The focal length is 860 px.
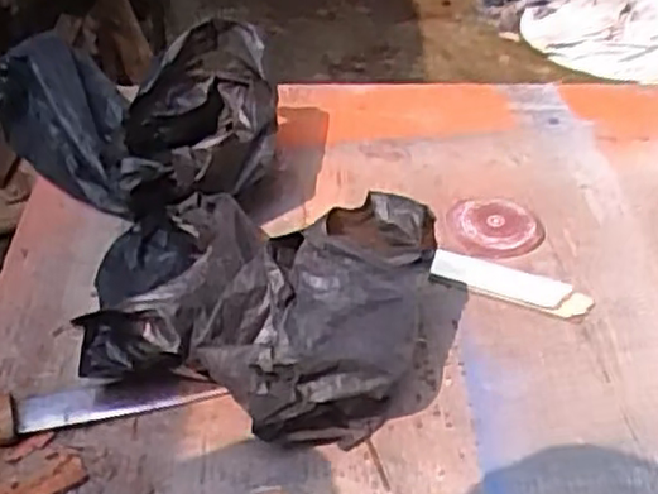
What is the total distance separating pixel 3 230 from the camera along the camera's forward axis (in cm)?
187.3

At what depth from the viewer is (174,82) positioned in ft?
2.92

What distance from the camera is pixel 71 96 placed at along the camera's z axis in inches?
35.23

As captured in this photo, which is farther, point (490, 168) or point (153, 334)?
point (490, 168)

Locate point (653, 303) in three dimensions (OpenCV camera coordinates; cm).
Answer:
(29.4, 5.1, 76.8)

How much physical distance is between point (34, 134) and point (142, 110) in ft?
0.40

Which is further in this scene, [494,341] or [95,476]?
[494,341]

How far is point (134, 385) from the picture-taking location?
2.255 feet

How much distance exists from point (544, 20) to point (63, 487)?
250.2 centimetres

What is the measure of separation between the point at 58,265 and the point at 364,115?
39.1cm

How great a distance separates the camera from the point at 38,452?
65.2cm

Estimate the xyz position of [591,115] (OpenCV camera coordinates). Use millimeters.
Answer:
(311, -155, 1007)

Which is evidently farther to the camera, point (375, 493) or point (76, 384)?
point (76, 384)

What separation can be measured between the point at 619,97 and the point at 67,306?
689mm

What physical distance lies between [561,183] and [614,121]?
0.450 feet

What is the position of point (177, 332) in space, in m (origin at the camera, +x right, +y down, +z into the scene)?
(-0.111, 0.063, 0.636)

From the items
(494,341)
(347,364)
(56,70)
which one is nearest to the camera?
(347,364)

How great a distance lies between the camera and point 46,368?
71.8cm

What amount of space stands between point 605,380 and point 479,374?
105mm

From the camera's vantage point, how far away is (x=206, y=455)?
0.65 metres

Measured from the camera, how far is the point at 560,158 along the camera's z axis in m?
0.94

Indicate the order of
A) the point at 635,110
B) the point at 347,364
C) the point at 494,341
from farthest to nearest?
the point at 635,110 > the point at 494,341 > the point at 347,364

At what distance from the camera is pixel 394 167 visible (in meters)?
0.93
